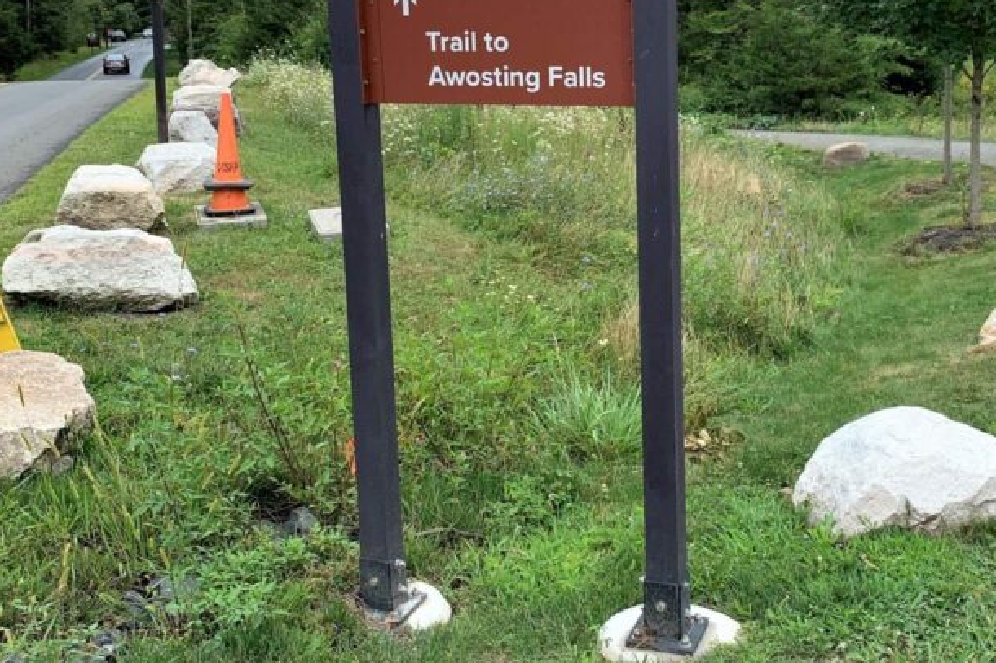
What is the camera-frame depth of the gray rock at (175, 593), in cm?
348.1
